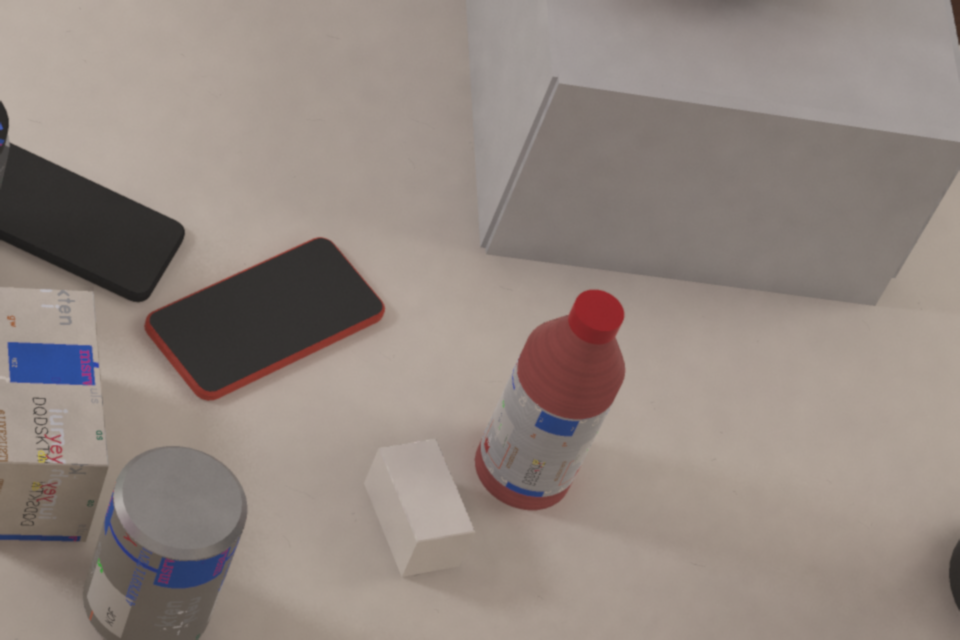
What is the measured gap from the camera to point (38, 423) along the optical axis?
68.97 inches

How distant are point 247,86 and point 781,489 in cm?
43.6

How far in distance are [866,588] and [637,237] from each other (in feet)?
0.882

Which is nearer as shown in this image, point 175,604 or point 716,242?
point 175,604

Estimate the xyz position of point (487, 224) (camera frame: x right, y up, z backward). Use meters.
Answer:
(0.005, 0.061, -2.010)

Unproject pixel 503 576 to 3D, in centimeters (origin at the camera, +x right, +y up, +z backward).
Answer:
(1.4, -15.3, -187.0)

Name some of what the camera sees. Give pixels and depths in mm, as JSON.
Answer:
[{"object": "can", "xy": [164, 546], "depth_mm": 1688}, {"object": "phone", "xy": [264, 318], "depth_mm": 1929}]

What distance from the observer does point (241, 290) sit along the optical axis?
193.8cm

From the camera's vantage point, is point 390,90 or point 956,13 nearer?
point 390,90

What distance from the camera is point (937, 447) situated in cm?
202.1

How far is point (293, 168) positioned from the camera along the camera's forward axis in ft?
6.627

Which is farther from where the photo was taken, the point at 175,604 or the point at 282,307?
the point at 282,307

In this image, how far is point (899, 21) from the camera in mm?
2004

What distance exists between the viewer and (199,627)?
69.57 inches

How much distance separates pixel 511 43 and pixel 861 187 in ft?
0.789

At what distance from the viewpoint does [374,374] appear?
6.352ft

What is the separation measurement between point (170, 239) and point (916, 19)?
0.496 m

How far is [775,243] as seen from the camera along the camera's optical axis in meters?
2.024
